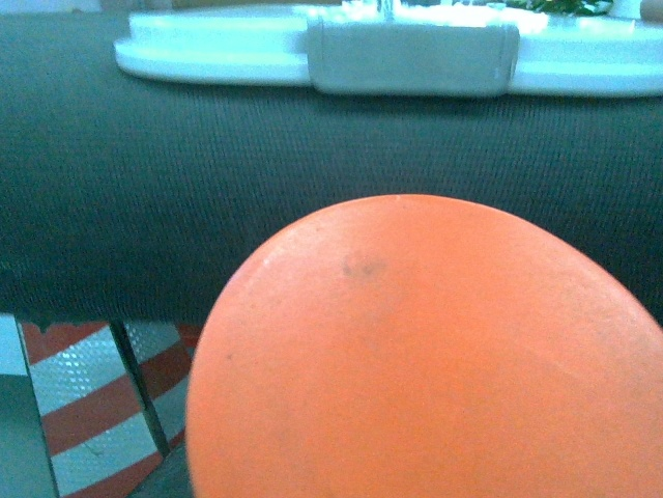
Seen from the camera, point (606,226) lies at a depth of 5in.
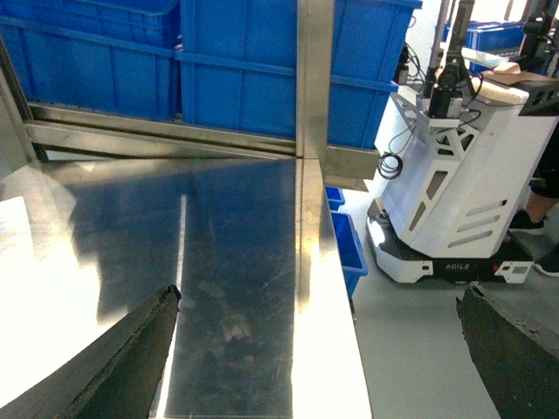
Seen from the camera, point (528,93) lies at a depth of 49in.
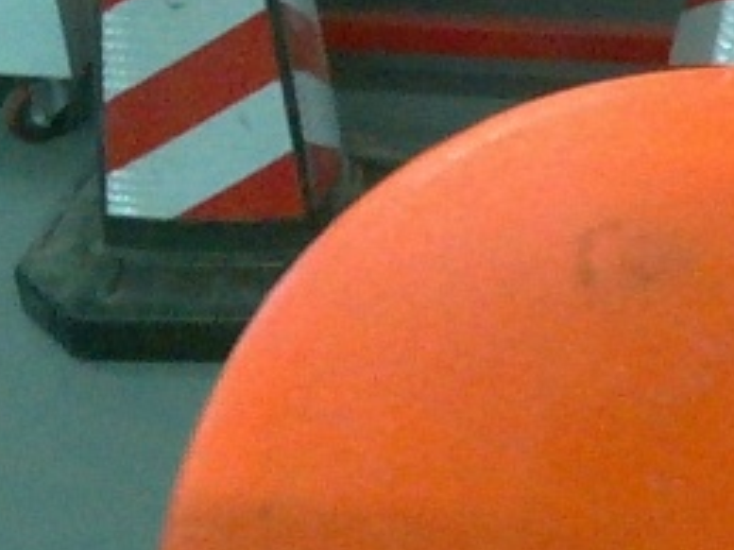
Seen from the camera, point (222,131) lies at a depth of 41in.
